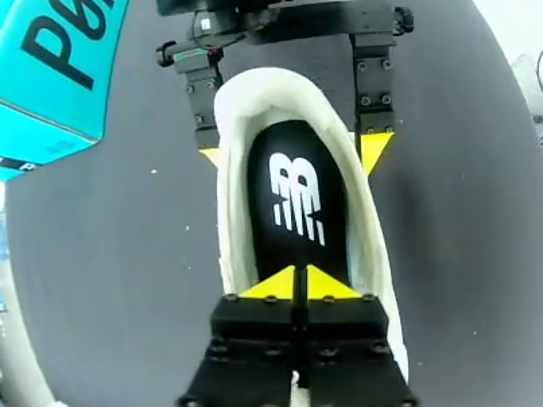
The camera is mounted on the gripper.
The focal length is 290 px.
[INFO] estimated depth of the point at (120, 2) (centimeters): 26
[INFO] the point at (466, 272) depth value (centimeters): 18
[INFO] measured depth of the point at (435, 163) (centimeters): 19
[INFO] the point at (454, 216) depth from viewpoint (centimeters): 18
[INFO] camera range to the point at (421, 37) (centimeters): 20
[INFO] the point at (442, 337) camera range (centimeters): 18
